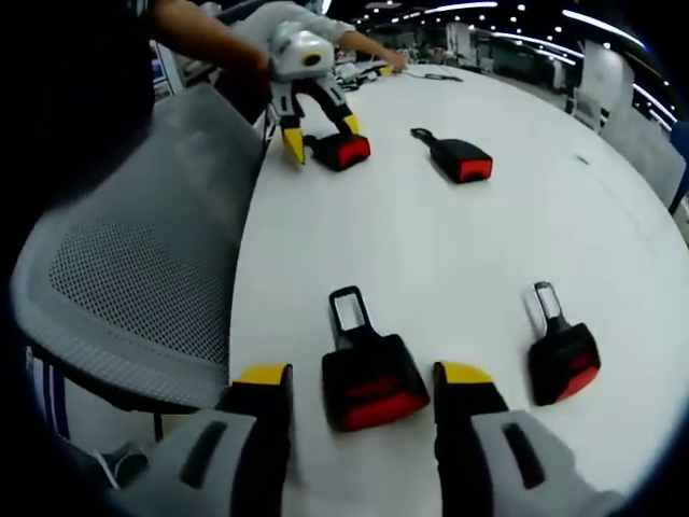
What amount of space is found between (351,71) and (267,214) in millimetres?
763

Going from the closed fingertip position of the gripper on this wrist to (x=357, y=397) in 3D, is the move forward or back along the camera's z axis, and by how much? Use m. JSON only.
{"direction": "back", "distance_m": 0.030}

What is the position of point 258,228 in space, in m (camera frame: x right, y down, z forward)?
(-0.093, -0.035, 0.215)

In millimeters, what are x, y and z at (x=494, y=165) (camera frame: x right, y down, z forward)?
(188, -128, 232)

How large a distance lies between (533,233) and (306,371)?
22.6 cm

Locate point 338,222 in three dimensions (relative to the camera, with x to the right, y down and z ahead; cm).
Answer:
(-1.1, -3.7, 20.1)

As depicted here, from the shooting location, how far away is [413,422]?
0.101 metres

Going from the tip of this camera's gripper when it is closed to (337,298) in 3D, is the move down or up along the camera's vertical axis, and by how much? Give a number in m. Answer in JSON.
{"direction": "up", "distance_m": 0.037}

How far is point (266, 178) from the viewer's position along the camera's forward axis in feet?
0.909

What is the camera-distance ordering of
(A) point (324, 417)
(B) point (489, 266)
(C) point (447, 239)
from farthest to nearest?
(C) point (447, 239)
(B) point (489, 266)
(A) point (324, 417)

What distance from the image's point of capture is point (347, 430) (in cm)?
9.1

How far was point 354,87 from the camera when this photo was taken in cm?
56.6

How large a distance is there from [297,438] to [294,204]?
0.212 m

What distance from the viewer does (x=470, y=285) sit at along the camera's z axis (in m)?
0.145

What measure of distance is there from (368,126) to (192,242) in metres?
0.327

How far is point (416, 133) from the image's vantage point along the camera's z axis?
293 millimetres

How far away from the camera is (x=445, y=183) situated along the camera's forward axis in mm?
217

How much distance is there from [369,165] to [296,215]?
11.2 centimetres

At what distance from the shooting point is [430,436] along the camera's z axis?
0.093 metres

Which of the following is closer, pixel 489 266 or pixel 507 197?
pixel 489 266

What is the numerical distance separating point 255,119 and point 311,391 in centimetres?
83.3

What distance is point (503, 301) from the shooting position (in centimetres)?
13.3

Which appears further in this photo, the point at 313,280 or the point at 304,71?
the point at 304,71

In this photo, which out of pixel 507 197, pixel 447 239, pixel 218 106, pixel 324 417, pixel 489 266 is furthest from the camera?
pixel 218 106

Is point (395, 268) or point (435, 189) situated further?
point (435, 189)

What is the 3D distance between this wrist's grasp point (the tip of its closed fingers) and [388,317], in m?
0.038

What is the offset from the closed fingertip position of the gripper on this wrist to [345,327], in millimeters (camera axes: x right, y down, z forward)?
(-8, -20, 16)
